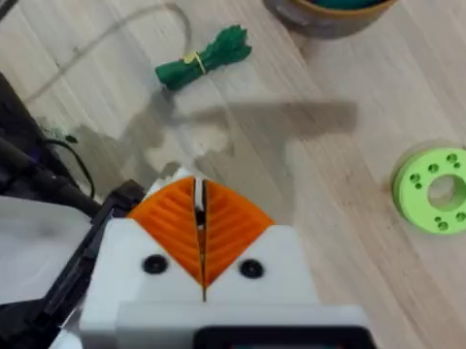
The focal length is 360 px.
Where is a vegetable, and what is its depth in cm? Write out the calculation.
Location: (206, 58)
Opposite edges: (158, 78), (247, 38)
Size in pixels = sqrt((247 - 158)^2 + (78 - 38)^2) = 98 px
Physical size: about 9.7 cm
Depth = focal length * physical size / size in pixels = 360 * 9.7 / 98 = 35.6 cm
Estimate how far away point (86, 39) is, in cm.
38.7
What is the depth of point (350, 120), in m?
0.372
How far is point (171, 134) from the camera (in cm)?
39.4
